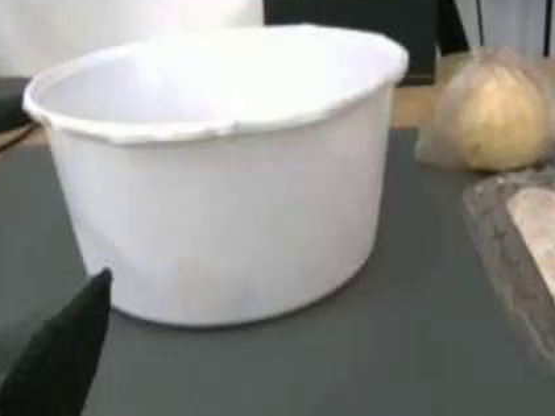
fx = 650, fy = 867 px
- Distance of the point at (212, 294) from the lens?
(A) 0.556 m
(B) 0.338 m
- B
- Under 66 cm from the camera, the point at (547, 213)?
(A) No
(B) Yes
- B
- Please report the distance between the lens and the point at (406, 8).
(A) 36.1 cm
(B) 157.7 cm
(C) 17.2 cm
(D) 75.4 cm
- D
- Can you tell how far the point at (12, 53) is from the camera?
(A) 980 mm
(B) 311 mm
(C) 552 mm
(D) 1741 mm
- A
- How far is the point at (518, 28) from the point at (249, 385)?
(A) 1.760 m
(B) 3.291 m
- B
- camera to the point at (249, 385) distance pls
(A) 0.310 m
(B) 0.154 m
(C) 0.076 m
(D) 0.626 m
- A
